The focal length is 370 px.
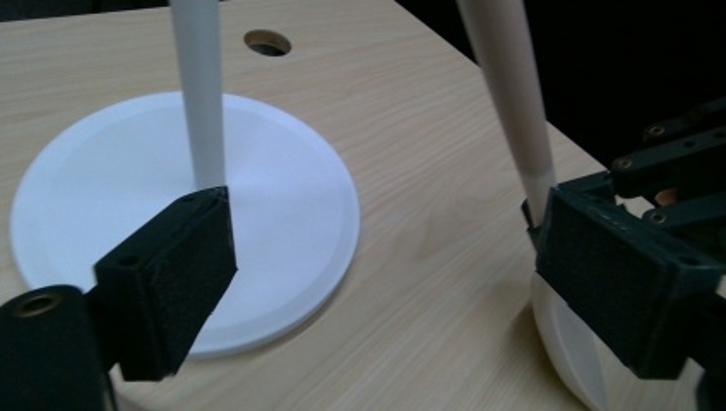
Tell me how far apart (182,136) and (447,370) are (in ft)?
0.809

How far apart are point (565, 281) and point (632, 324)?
1.9 cm

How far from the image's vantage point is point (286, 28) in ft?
1.386

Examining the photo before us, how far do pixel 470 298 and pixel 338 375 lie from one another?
0.115m

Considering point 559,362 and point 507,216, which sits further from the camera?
point 507,216

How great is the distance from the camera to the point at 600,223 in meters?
0.080

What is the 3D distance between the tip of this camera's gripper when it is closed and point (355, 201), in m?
0.170

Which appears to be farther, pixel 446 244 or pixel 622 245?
pixel 446 244

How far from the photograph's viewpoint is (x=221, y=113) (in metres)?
0.199

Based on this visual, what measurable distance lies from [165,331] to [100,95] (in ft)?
0.966

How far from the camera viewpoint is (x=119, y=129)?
0.260 metres

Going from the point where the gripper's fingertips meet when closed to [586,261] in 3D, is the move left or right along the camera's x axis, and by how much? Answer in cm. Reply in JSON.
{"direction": "right", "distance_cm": 4.1}

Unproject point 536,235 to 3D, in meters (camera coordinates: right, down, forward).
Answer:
(0.085, 0.014, 0.180)

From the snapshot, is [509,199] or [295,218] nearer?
[295,218]

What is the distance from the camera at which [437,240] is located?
29.9cm

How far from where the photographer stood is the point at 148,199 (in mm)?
235

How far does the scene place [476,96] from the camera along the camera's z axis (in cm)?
45.5

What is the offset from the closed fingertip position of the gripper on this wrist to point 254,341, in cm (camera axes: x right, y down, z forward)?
(-6.9, 6.7, 9.0)

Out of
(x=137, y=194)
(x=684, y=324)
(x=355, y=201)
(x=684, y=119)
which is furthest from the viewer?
(x=355, y=201)

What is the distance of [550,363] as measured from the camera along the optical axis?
0.262 m

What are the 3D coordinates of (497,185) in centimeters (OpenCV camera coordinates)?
(13.2, -2.0, 36.4)

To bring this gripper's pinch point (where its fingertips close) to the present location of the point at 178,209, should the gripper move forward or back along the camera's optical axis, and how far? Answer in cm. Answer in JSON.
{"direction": "back", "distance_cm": 2.8}

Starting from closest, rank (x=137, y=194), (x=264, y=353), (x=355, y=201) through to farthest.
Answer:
(x=264, y=353), (x=137, y=194), (x=355, y=201)

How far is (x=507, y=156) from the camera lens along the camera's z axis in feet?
1.305

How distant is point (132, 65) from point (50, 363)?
337mm

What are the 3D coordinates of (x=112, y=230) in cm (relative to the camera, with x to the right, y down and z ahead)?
(-14.7, 1.4, 21.7)

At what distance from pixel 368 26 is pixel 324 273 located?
37.0 centimetres
